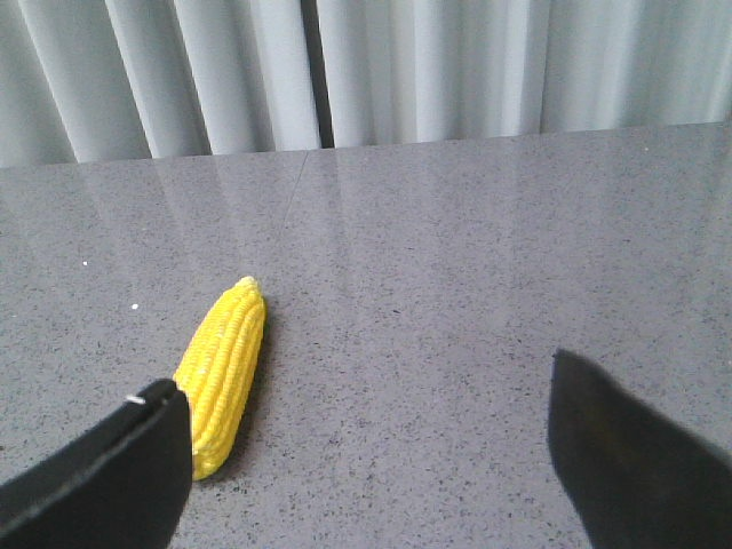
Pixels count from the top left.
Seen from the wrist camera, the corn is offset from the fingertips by 9.7 centimetres to the left.
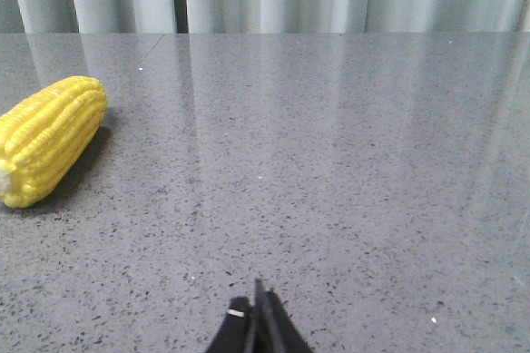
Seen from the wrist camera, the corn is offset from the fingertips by 12.9 centimetres to the left.
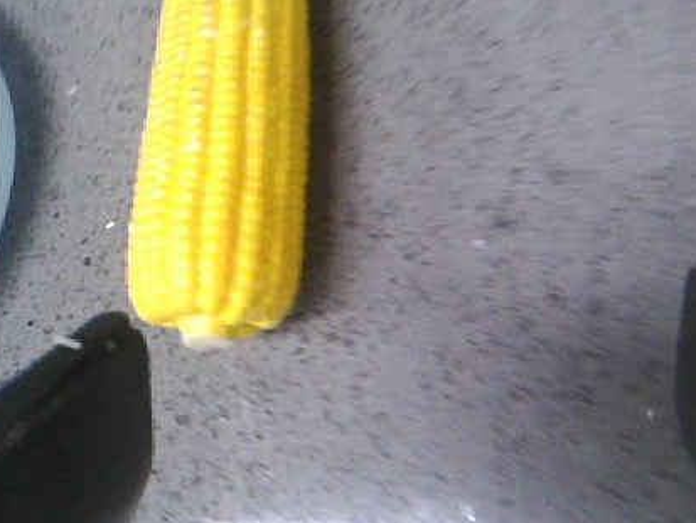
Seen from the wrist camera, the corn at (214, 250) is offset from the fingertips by 5.5 centimetres to the left.
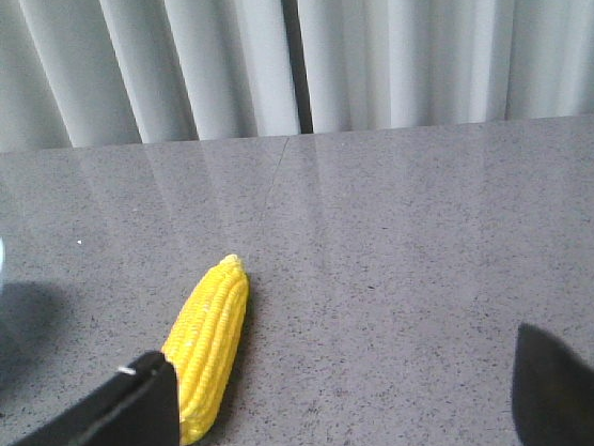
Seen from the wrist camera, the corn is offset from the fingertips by 9.6 centimetres to the left.
